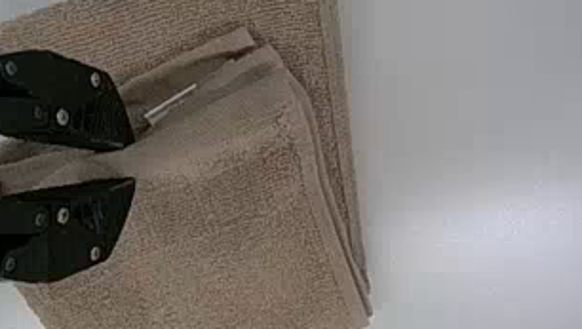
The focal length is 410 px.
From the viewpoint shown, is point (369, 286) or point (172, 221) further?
point (369, 286)

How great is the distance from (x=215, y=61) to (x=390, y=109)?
0.335 ft

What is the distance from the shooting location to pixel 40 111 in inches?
5.45

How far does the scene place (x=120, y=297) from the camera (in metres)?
0.225

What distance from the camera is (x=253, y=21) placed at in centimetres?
20.0

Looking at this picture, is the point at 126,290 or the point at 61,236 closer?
the point at 61,236

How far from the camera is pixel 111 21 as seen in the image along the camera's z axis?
0.637ft

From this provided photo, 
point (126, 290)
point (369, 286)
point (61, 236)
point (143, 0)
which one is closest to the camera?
point (61, 236)

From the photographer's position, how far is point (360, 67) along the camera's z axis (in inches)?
8.95

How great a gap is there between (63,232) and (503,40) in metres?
0.236

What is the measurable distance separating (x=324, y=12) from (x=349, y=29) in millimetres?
24

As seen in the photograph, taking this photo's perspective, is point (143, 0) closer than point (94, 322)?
Yes

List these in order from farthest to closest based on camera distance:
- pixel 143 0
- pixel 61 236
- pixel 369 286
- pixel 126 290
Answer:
pixel 369 286 > pixel 126 290 > pixel 143 0 > pixel 61 236

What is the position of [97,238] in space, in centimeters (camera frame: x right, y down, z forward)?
(-7.7, 3.0, 16.1)

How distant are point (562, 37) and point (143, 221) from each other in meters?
0.251

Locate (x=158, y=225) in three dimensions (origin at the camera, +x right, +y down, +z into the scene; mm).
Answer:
(-70, 32, 216)

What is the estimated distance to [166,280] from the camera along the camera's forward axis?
0.227 meters

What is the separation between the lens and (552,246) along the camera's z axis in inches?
11.39

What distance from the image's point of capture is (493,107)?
24.6cm

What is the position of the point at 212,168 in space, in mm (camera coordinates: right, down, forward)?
(-39, 2, 201)

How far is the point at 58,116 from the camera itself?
0.146 meters

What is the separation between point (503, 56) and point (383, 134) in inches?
3.09

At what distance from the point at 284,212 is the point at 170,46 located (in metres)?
0.103
